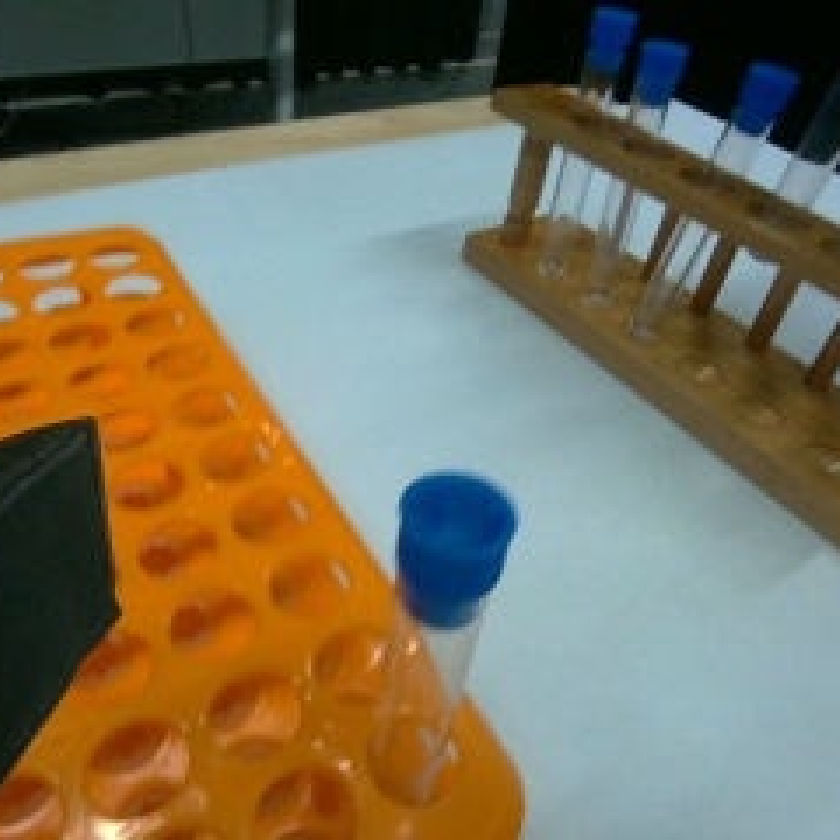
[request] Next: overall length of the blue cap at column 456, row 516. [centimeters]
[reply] Approx. 2.2 centimeters
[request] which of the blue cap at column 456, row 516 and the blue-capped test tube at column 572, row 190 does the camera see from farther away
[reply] The blue-capped test tube
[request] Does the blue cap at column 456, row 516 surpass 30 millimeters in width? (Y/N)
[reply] N
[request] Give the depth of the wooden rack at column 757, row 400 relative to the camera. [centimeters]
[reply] Approx. 30.2 centimeters
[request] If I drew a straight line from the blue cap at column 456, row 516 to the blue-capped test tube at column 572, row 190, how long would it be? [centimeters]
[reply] Approx. 26.1 centimeters
